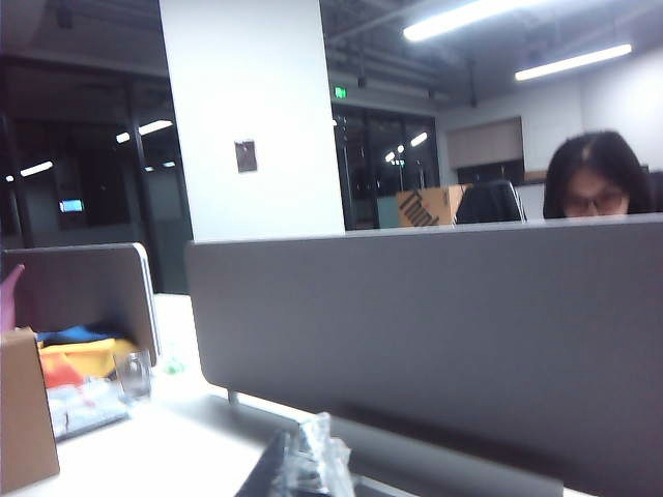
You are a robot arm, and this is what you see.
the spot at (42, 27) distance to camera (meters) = 3.3
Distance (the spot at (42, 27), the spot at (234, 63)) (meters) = 1.7
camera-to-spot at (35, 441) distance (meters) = 0.8
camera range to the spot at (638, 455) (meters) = 0.5
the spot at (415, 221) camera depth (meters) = 3.8
